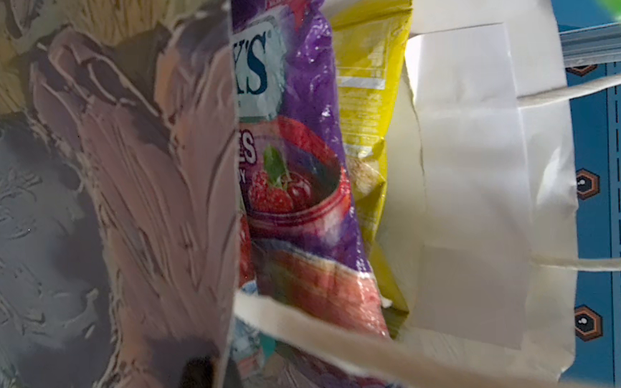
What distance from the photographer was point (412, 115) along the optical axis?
26.3 cm

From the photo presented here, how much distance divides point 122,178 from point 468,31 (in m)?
0.193

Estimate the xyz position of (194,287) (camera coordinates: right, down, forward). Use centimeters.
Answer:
(-2.3, 1.6, 9.3)

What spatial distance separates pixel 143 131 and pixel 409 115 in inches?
7.54

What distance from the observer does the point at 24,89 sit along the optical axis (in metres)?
0.119

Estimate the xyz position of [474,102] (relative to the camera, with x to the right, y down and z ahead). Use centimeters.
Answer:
(7.7, -4.4, 25.3)

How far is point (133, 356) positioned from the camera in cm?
10.8

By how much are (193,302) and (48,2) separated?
0.255 feet

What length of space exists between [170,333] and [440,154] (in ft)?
0.651

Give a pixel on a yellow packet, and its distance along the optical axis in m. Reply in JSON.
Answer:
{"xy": [367, 77], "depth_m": 0.234}

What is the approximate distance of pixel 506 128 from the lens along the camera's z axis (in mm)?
250

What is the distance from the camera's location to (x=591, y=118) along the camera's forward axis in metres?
0.941

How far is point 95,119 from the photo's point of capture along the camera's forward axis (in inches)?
4.06

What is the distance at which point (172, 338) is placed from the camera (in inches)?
3.90

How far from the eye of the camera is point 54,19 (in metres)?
0.105

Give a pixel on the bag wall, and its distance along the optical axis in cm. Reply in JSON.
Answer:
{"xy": [77, 135], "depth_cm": 10.9}
